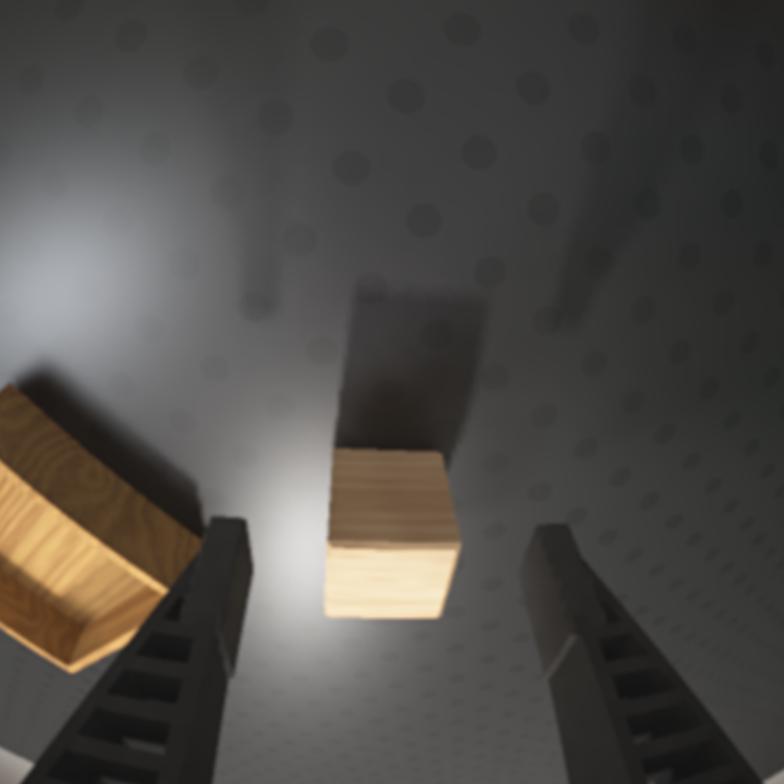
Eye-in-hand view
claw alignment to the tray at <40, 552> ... 129 millimeters left, 51 millimeters down
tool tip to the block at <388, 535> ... 5 millimeters
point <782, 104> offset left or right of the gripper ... 106 millimeters right
